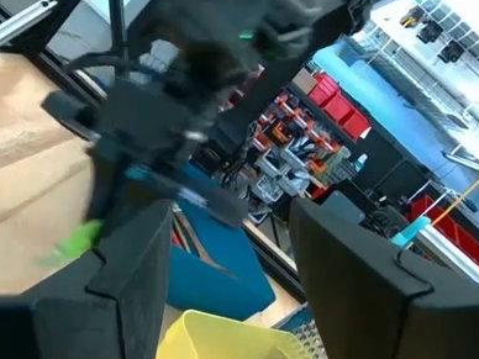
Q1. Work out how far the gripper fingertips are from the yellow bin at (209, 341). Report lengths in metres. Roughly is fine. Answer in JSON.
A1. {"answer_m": 0.27}

